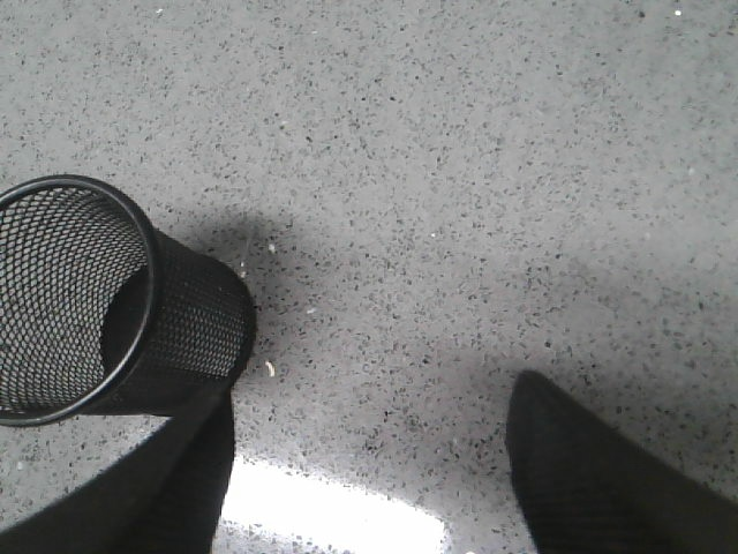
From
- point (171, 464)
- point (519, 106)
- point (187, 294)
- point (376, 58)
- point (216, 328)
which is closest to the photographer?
point (171, 464)

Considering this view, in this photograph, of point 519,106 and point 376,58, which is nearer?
point 519,106

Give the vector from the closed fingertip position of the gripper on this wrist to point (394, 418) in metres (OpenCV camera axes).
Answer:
(0.009, 0.038, 0.141)

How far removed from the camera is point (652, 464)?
78 mm

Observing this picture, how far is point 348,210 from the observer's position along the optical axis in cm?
29.0

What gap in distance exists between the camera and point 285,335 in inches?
10.92

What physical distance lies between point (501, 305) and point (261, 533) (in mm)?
149

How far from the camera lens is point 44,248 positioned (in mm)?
241

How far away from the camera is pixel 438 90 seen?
0.983ft

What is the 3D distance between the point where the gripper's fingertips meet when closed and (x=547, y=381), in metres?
0.035

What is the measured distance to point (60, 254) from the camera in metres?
0.250

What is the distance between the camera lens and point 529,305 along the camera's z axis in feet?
0.858

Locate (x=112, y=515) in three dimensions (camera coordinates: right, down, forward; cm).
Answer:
(-3.2, 3.1, 7.0)

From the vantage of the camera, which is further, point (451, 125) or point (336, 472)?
point (451, 125)

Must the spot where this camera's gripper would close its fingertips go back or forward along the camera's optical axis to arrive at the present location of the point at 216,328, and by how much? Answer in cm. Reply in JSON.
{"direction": "forward", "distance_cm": 12.4}

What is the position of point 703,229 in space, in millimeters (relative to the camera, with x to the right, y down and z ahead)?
(150, -16, 258)

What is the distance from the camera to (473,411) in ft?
0.831

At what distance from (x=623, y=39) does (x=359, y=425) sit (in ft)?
0.763

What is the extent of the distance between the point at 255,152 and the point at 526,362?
177 mm

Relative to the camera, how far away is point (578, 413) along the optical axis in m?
0.094

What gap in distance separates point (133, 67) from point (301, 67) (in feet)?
0.341

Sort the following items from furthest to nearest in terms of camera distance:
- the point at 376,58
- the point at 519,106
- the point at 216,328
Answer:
the point at 376,58 > the point at 519,106 > the point at 216,328

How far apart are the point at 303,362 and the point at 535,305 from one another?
11.3 centimetres

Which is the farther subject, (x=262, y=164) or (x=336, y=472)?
(x=262, y=164)

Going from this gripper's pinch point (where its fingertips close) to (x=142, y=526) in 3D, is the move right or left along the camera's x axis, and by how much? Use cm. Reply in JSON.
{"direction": "left", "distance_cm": 3.0}

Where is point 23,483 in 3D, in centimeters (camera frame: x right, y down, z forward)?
(-17.1, 10.6, 27.8)

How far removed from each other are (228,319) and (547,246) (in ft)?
0.496
